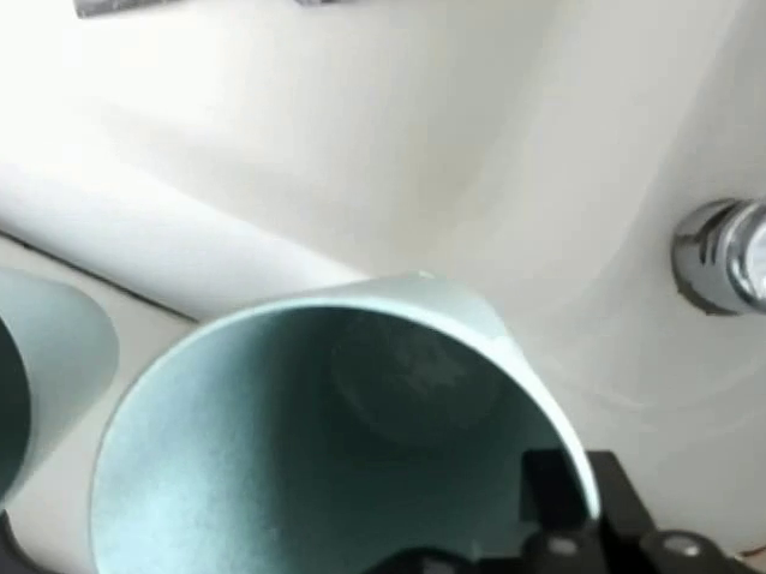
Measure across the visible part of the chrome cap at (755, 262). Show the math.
True span: about 3.9 cm
Edge pixels: (754, 200), (756, 314)
Span in pixels = sqrt((756 - 754)^2 + (314 - 200)^2) = 114 px
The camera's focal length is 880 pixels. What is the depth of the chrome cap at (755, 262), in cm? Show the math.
Depth = focal length * true span / span in pixels = 880 * 3.9 / 114 = 30.1 cm
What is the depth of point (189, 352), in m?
0.155
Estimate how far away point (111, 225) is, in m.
0.342
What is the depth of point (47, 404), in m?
0.241
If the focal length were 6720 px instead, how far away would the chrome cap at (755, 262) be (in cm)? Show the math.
Depth = focal length * true span / span in pixels = 6720 * 3.9 / 114 = 229.9 cm
